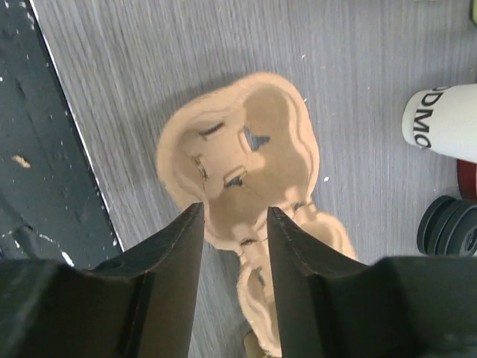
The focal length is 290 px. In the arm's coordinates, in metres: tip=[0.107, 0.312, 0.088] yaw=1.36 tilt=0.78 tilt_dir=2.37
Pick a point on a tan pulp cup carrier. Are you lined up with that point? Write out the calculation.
Tan pulp cup carrier: at (237, 151)
Spot straight below the gripper: (188, 182)
Offset right in the image: about 0.033 m
Offset up in the image: about 0.023 m
Image right, in the arm's axes = (cos(yaw), sin(yaw)) = (cos(1.36), sin(1.36)) = (0.209, 0.978)
Image up, in the arm's axes = (-sin(yaw), cos(yaw)) = (-0.978, 0.209)
Move = offset right * image right + offset up * image up = 0.033 * (0.209, 0.978) + 0.023 * (-0.978, 0.209) = (-0.016, 0.037) m
Goal = tip + move = (0.107, 0.312) + (-0.016, 0.037) = (0.091, 0.349) m
Length of the move = sqrt((-0.016)^2 + 0.037^2) = 0.040 m
Lined up (within 0.02 m)? 0.040 >= 0.02, so no
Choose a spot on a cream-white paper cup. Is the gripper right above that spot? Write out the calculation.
Cream-white paper cup: at (440, 117)
Spot straight below the gripper: (188, 182)
Offset right in the image: about 0.238 m
Offset up in the image: about 0.046 m
Image right, in the arm's axes = (cos(yaw), sin(yaw)) = (cos(1.36), sin(1.36)) = (0.209, 0.978)
Image up, in the arm's axes = (-sin(yaw), cos(yaw)) = (-0.978, 0.209)
Move = offset right * image right + offset up * image up = 0.238 * (0.209, 0.978) + 0.046 * (-0.978, 0.209) = (0.005, 0.242) m
Goal = tip + move = (0.107, 0.312) + (0.005, 0.242) = (0.112, 0.554) m
Length of the move = sqrt(0.005^2 + 0.242^2) = 0.242 m
Lined up (within 0.02 m)? 0.242 >= 0.02, so no
